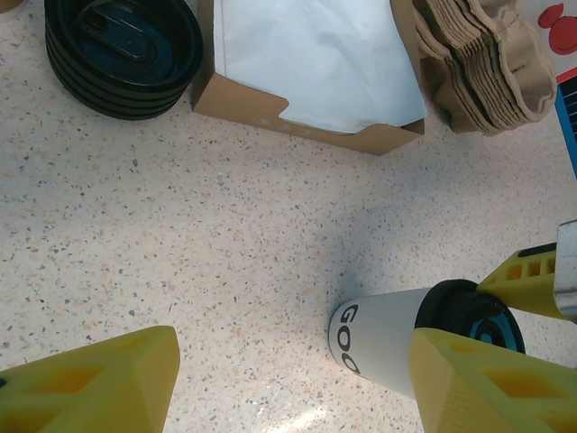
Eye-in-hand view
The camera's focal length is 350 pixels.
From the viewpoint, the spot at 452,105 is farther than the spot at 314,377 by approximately 14 centimeters.
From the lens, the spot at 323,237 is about 32 centimeters away.
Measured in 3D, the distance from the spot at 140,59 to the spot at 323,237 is 20 centimeters.
